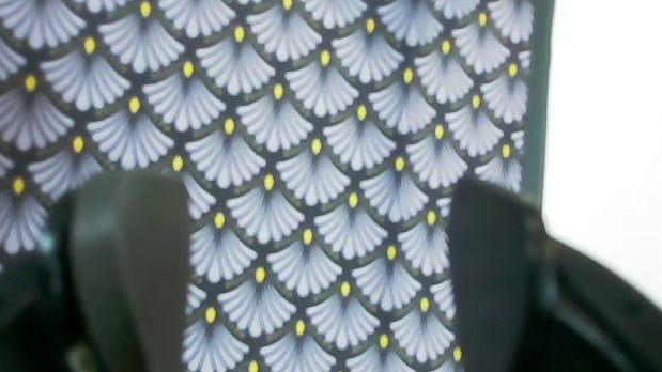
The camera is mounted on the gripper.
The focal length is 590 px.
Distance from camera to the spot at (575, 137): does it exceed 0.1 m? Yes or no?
Yes
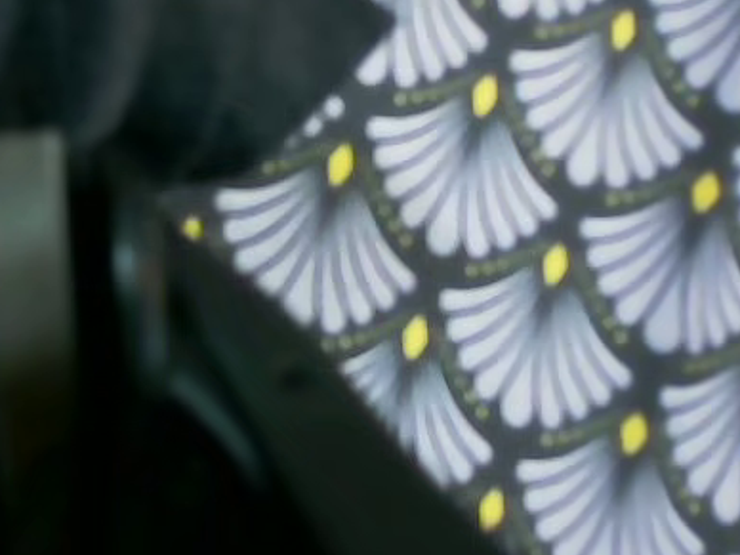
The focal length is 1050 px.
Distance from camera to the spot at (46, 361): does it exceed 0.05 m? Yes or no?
Yes
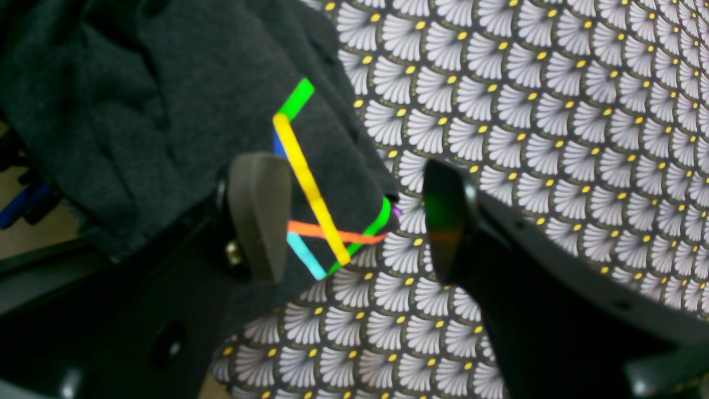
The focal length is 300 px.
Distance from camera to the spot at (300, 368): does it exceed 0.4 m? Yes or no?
No
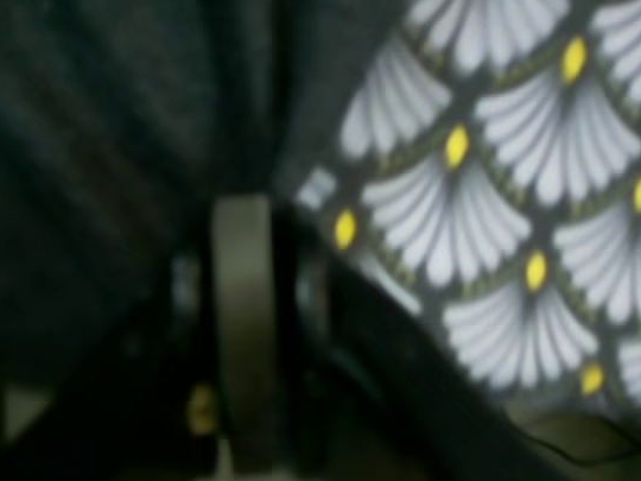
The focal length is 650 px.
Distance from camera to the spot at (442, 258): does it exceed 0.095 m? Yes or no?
Yes
